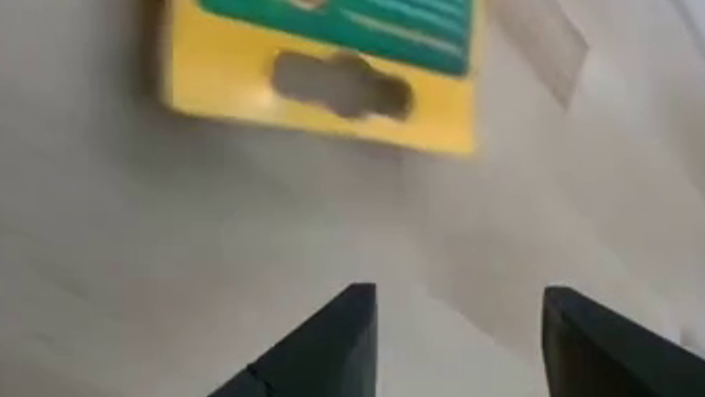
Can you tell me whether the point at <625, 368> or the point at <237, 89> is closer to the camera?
point at <625, 368>
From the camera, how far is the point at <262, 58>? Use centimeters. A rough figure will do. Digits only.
12
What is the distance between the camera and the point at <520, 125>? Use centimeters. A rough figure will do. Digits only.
18
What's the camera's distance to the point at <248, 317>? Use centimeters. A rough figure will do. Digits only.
13
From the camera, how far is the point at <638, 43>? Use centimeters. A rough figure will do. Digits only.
21
